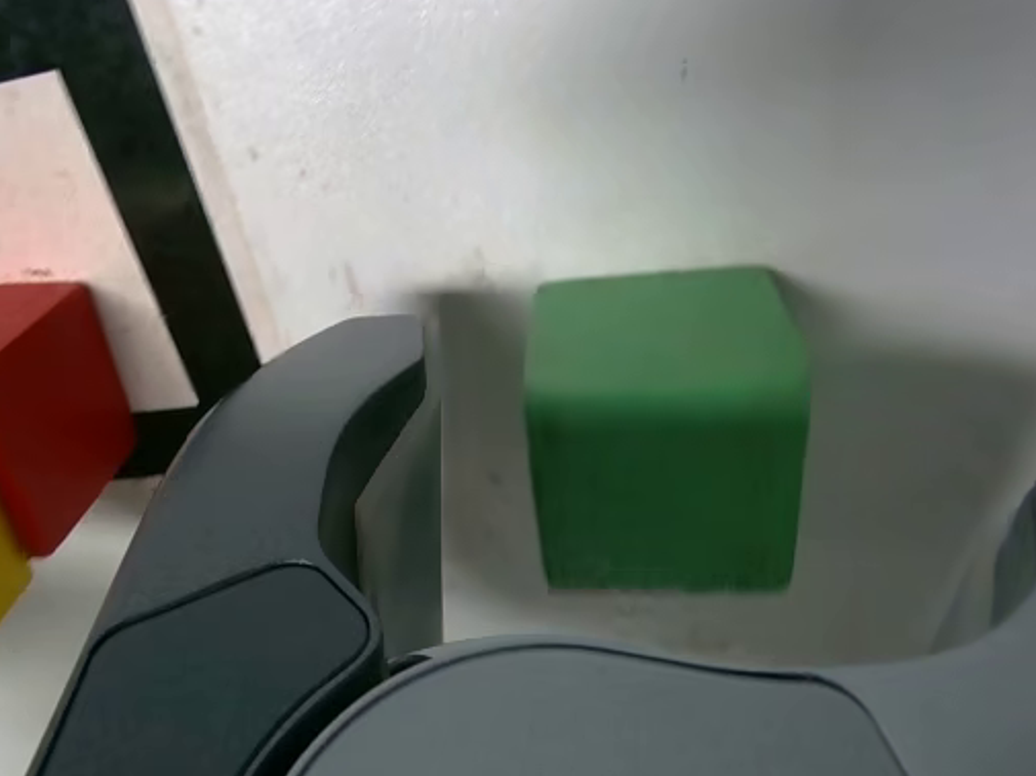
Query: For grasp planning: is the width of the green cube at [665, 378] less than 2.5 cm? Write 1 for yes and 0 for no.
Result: 0
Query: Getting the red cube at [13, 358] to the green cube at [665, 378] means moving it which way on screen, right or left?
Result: right
